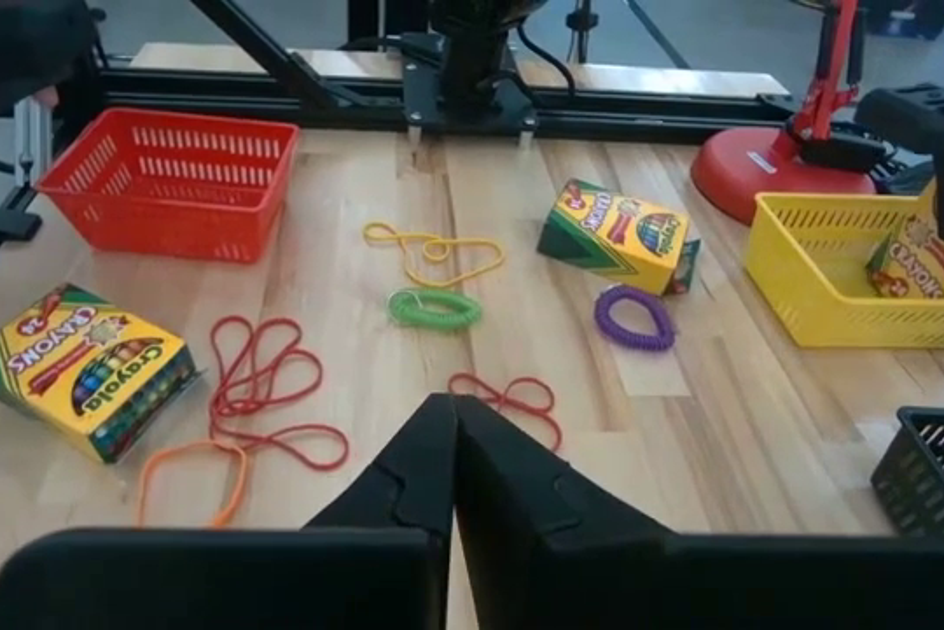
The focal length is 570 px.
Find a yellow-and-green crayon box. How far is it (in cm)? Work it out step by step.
Pixel: (614, 235)
Endpoints: (549, 214), (694, 262)
Span in pixels = sqrt((694 - 549)^2 + (262 - 214)^2) = 153 px
Physical span ≈ 11.5 cm
Distance = focal length * physical span / span in pixels = 570 * 11.5 / 153 = 42.8 cm
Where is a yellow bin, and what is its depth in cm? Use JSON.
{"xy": [817, 235], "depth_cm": 43.1}
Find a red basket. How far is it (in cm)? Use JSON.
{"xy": [163, 184], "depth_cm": 46.0}
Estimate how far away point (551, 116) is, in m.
0.560
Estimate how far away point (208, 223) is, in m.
0.372
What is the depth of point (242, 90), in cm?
56.2
